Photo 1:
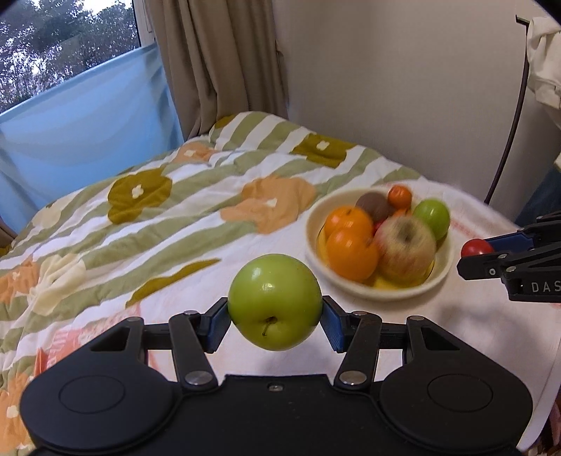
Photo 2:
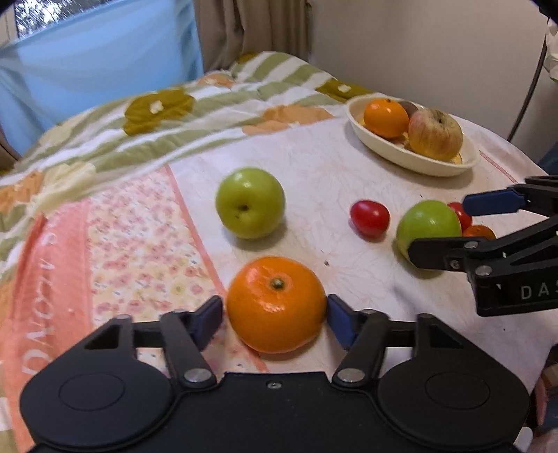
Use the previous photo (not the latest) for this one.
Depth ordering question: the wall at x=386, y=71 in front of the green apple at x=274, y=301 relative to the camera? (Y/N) N
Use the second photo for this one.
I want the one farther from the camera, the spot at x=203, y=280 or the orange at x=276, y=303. the spot at x=203, y=280
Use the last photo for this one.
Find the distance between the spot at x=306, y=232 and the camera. 0.212 m
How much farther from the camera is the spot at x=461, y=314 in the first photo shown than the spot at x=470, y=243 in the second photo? 0.139 m
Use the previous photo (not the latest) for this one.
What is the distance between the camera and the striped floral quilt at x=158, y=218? 0.722 m
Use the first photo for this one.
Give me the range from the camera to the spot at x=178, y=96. 1.038 m
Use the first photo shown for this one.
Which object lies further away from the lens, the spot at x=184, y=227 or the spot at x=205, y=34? the spot at x=205, y=34
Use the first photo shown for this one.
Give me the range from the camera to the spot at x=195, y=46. 0.856 m
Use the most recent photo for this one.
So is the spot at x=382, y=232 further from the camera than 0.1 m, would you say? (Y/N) Y
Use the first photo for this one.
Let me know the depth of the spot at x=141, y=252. 0.648 m
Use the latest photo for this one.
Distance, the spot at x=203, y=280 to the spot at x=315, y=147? 0.204 m
